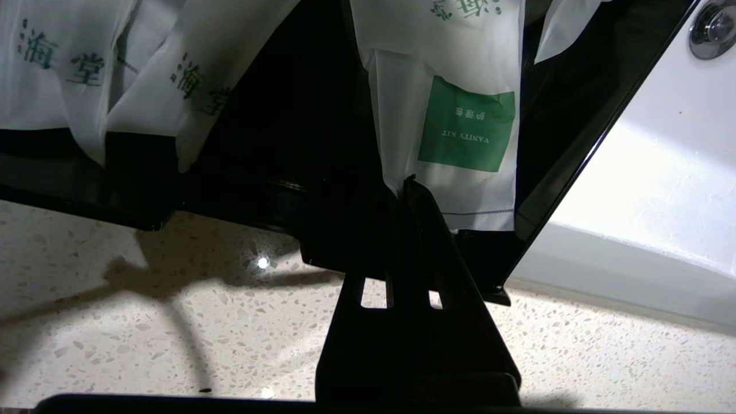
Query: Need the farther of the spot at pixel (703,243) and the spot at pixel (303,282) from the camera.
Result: spot at pixel (703,243)
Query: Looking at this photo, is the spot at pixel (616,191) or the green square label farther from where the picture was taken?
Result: spot at pixel (616,191)
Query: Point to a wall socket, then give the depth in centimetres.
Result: wall socket not visible
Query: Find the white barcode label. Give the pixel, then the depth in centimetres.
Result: not found
